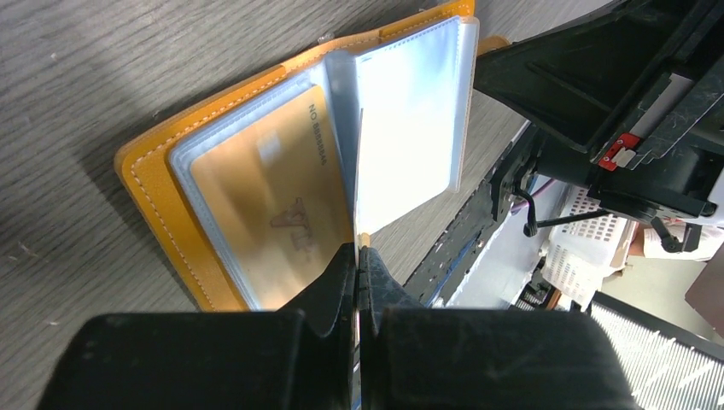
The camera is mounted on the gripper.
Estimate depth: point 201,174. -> 0.104m or so.
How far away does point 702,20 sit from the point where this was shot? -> Roughly 0.144m.
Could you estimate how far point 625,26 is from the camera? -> Point 625,26 sits about 0.162m away.
